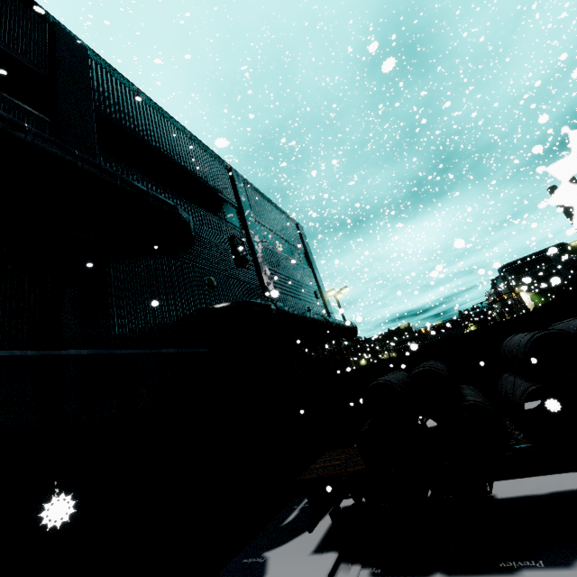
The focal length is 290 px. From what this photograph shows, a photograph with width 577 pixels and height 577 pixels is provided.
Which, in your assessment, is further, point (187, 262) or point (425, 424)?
point (425, 424)

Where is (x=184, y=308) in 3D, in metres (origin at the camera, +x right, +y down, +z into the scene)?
(-3.04, 0.59, 8.42)

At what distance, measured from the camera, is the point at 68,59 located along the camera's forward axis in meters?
8.24

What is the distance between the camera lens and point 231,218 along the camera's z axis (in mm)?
13688

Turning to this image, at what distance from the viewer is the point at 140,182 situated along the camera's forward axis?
9039 millimetres

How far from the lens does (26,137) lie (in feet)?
17.0

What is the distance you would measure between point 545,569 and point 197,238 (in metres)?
11.1

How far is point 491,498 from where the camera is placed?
6488mm

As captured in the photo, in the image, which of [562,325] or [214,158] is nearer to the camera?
[562,325]

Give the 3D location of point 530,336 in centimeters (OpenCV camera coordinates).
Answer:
(407, 81, 485)

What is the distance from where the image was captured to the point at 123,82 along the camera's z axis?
34.0 feet

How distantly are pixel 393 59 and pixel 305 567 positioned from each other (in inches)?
329

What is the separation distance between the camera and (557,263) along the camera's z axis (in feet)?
198

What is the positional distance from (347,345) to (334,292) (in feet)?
115

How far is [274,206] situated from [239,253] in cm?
847

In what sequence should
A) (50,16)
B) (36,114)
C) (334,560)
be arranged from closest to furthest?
(334,560) < (36,114) < (50,16)

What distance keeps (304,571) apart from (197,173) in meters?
13.2

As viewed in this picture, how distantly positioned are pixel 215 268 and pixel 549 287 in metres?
76.0

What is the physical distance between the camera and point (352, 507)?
7453 mm

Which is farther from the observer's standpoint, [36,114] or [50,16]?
[50,16]

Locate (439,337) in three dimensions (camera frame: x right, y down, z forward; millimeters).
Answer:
(9095, 2959, 17375)

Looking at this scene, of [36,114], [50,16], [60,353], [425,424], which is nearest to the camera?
[60,353]

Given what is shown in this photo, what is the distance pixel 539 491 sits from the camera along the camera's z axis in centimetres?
616
